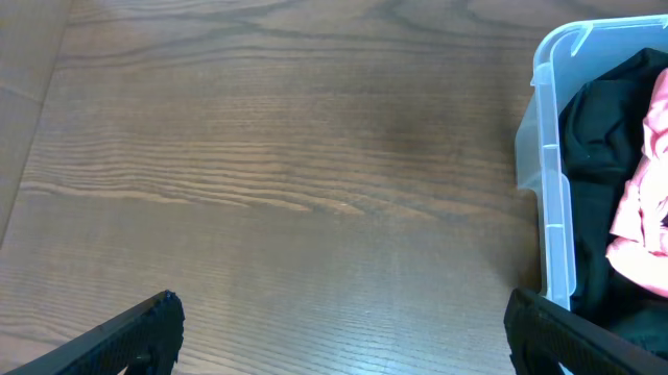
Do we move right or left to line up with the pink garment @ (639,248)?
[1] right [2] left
1

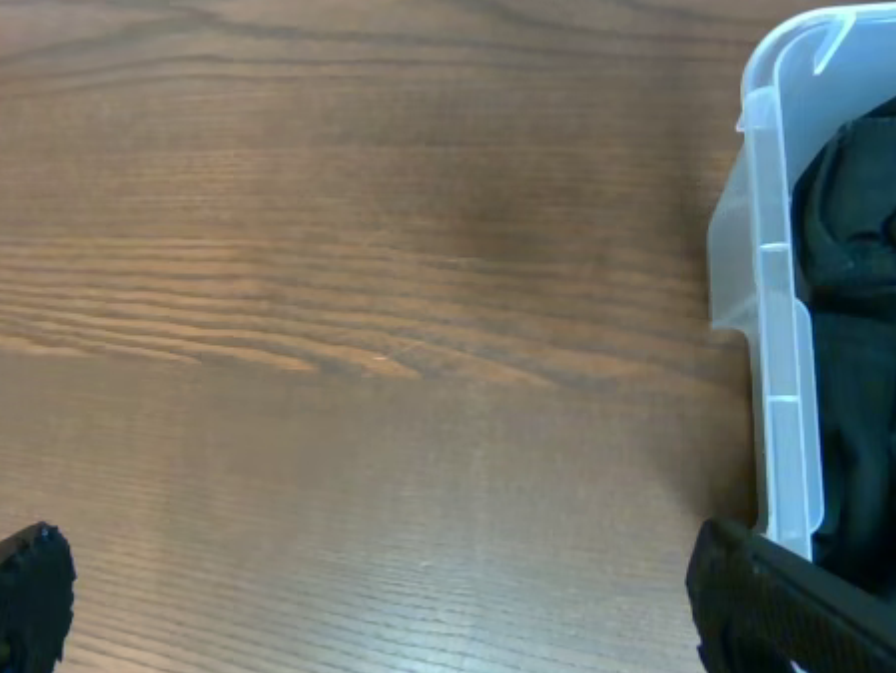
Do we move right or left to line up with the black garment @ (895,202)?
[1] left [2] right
2

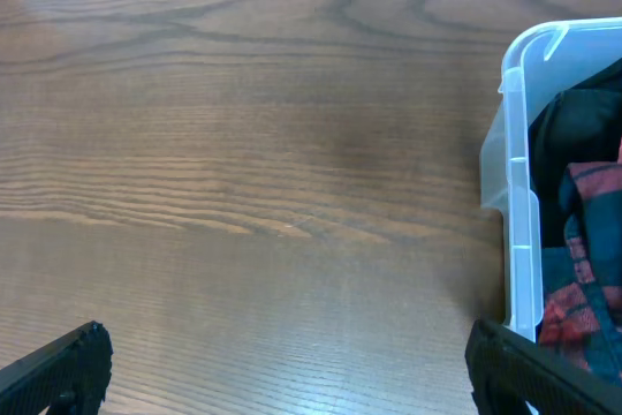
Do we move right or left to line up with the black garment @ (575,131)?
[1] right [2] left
1

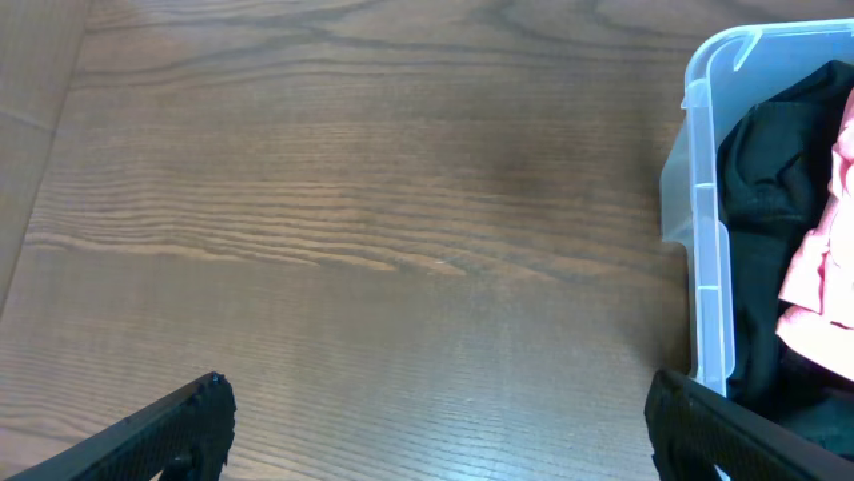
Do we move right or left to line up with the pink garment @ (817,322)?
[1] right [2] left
1

